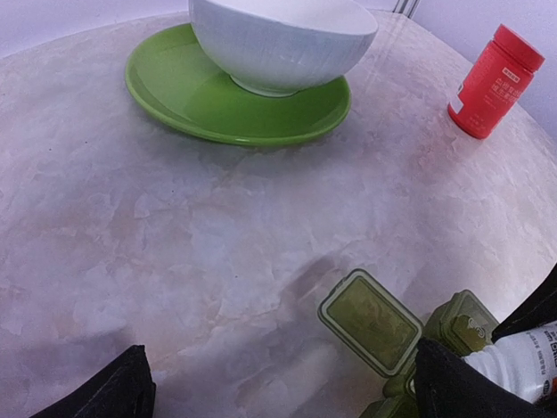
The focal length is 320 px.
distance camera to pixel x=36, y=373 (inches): 3.2
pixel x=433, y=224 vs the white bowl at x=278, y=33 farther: pixel x=433, y=224
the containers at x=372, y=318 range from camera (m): 0.112
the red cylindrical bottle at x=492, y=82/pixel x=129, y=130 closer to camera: pixel x=129, y=130
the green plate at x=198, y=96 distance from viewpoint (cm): 18.3
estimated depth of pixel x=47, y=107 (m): 0.157
